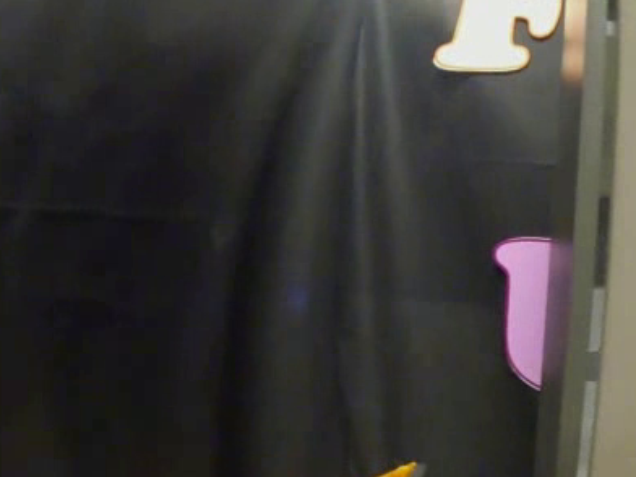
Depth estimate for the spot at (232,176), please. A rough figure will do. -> ~25 inches
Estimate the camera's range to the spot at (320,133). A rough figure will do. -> ~30 inches
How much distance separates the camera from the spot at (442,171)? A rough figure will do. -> ~30 inches
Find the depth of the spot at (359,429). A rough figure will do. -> ~32 inches
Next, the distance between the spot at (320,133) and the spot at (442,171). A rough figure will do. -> ~8 inches
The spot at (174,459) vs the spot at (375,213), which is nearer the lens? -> The spot at (174,459)
